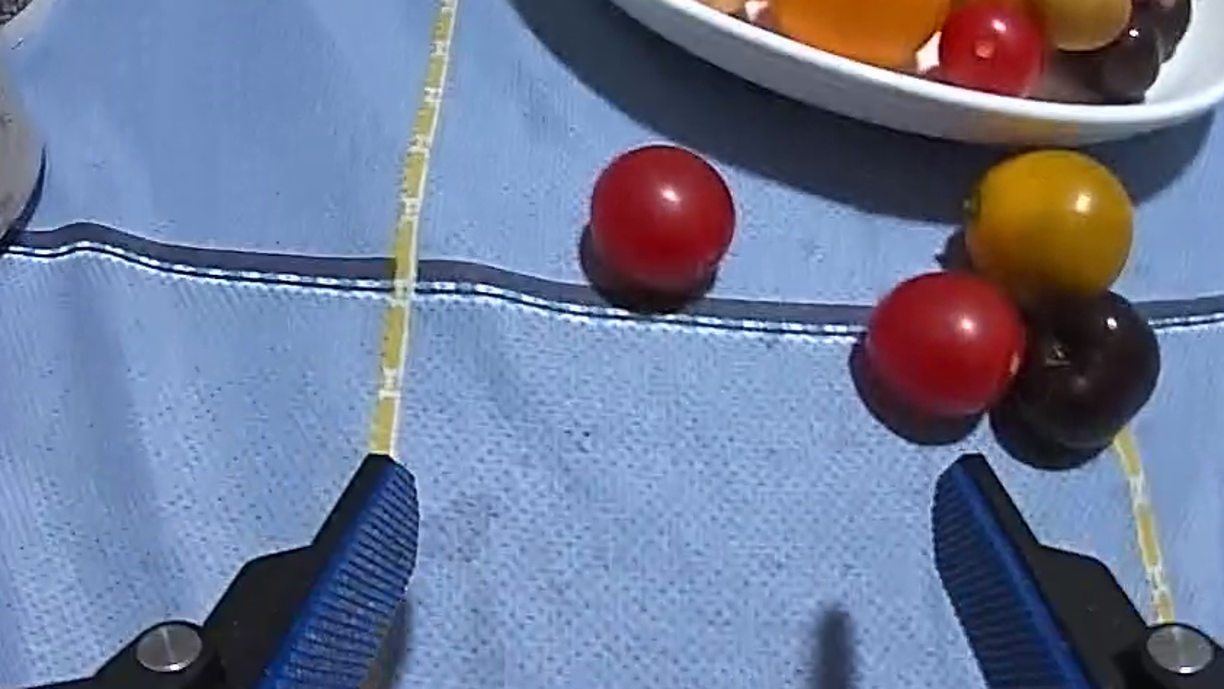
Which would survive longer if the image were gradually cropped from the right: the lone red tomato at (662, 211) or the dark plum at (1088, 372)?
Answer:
the lone red tomato
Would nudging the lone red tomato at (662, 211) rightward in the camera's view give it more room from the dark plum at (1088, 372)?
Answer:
no
